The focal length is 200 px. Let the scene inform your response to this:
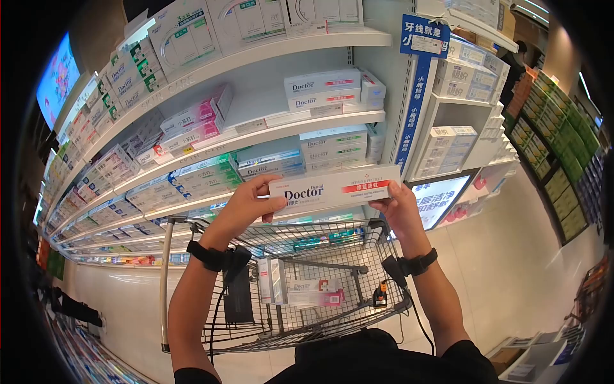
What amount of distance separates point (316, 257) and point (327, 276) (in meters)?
0.115

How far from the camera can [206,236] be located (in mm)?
267

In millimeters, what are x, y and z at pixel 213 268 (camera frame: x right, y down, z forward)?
(-165, 111, 270)

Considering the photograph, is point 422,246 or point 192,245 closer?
point 192,245

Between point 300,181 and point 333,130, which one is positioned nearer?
point 300,181

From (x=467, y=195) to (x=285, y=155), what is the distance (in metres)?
1.180

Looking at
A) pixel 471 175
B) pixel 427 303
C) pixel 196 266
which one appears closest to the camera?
pixel 196 266

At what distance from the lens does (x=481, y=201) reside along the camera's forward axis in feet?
3.835

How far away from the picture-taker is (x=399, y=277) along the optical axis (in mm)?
347

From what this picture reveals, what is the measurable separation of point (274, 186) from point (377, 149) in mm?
510

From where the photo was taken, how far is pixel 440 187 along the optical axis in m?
0.839

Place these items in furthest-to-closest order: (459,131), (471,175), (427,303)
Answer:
(471,175) → (459,131) → (427,303)

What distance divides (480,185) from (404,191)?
1.174m

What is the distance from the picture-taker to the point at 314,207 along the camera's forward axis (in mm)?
327

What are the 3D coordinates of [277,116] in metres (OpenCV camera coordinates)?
(-0.115, -0.241, 0.533)

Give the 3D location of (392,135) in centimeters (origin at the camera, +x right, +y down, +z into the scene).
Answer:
(25.1, -20.9, 59.5)

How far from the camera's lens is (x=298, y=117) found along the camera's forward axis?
53.5cm

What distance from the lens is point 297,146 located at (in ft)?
2.131

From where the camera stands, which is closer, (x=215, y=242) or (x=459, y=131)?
(x=215, y=242)

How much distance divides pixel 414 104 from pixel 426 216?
2.820ft

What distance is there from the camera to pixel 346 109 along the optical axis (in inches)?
21.09

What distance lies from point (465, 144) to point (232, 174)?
87.9cm

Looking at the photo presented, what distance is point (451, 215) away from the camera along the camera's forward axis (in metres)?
1.257
